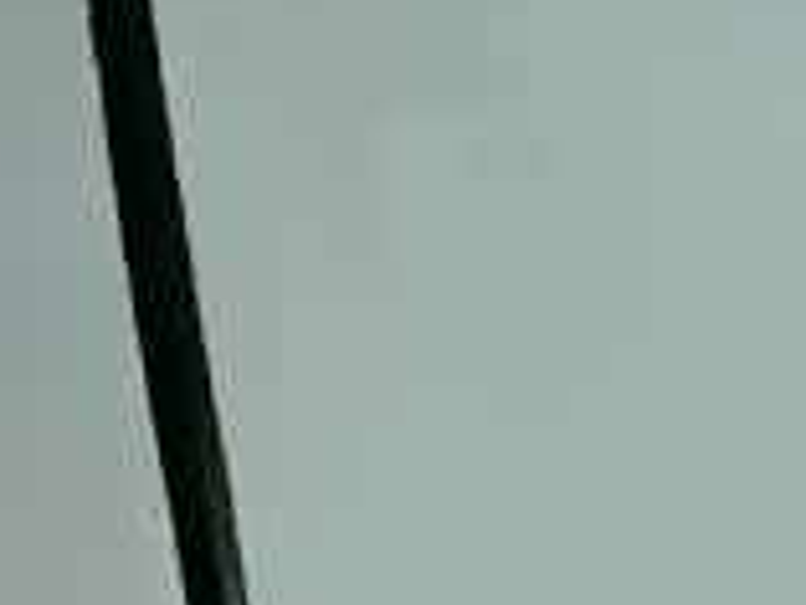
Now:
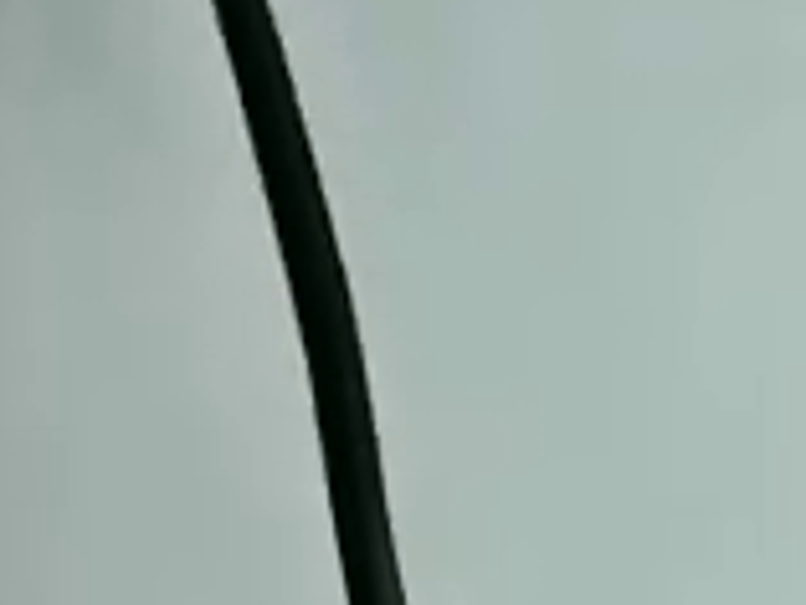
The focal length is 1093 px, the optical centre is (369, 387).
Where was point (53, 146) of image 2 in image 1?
out of view
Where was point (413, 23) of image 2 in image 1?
out of view
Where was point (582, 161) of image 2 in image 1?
[519, 22]
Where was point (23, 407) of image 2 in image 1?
out of view
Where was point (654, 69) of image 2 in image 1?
out of view
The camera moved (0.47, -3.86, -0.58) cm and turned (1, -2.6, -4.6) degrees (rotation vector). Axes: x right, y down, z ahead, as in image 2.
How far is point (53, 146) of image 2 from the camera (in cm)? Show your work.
Match in image 1: out of view, so can't triangulate
Estimated depth: about 33.6 cm
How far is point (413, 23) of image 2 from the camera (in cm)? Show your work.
Match in image 1: out of view, so can't triangulate
Estimated depth: about 41.4 cm
